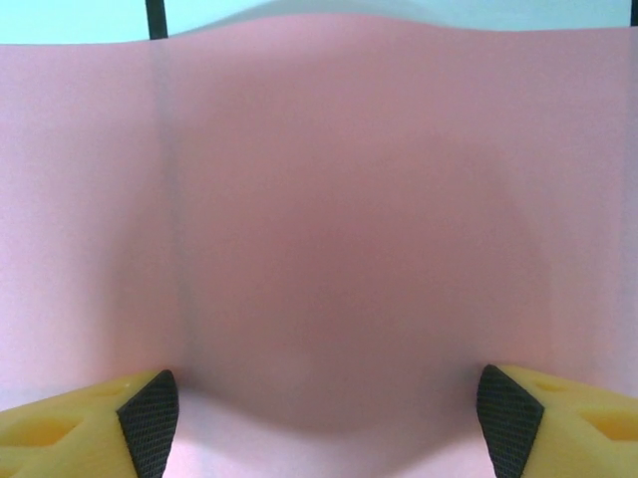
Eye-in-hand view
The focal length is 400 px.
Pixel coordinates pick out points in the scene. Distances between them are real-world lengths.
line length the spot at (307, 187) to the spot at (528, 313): 5.8 cm
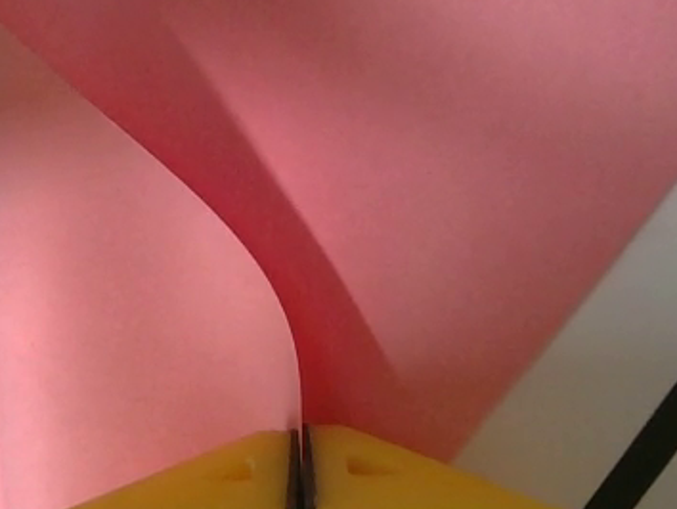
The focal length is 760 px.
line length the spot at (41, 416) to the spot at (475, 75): 7.8 cm
